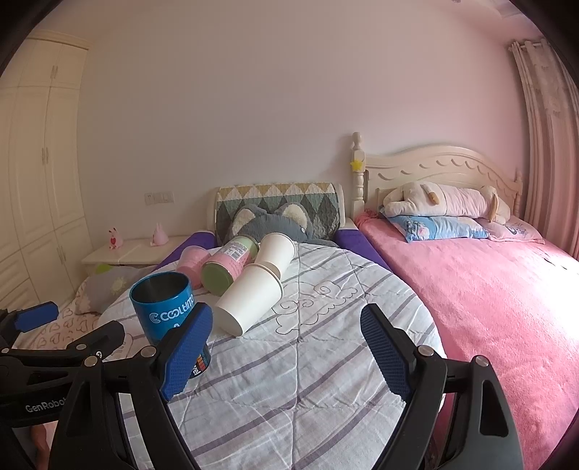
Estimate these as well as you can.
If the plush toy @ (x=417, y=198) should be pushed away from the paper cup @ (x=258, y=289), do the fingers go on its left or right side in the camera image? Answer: left
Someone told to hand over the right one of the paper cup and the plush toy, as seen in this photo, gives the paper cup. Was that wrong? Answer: yes
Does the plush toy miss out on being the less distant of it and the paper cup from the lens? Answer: yes
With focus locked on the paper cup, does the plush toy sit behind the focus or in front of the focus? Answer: behind the focus
